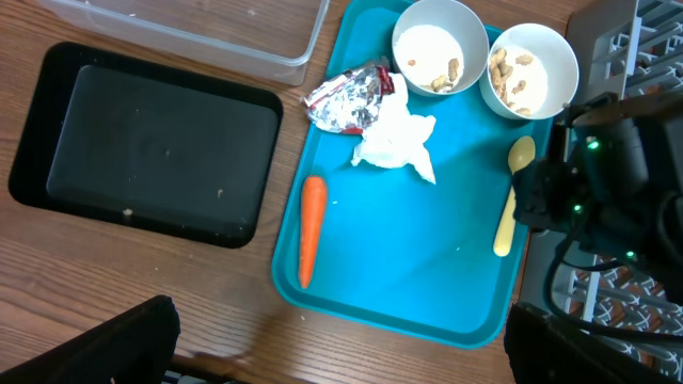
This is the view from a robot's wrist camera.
Pushing the black tray at (145, 149) from its left side in the image, would it travel toward the middle or the edge of the photo? Return JSON. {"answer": "the middle"}
If a loop walks image rows from top to bottom, which of the carrot or the foil wrapper does it hit first? Return JSON. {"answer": "the foil wrapper"}
If the image is revealed gradually from the bottom up, which of the carrot or the foil wrapper appears last? Return JSON. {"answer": "the foil wrapper"}
Say someone nudges the black tray at (145, 149) straight away from the middle of the picture. Would it slide right or left? Return JSON. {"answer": "left"}
